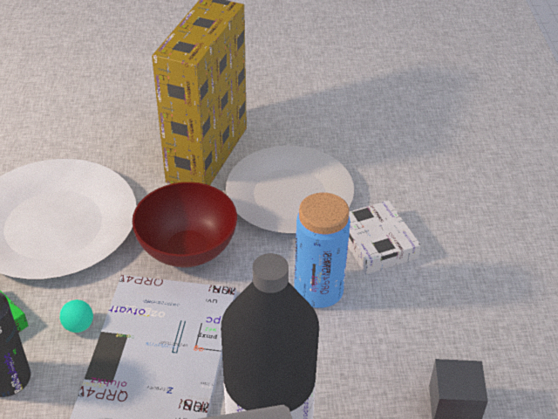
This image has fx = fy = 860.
How far is the jar at (322,249) away from the block at (458,389)?
(A) 0.108 meters
(B) 0.217 meters
Answer:
B
From this vantage point, how far off is the block at (458,389)?
(A) 0.935 meters
(B) 1.567 meters
(C) 0.558 meters
Answer:
A
Which is the more faraway one, the jar at (322,249) or pixel (248,131)?
(A) pixel (248,131)
(B) the jar at (322,249)
Answer:
A
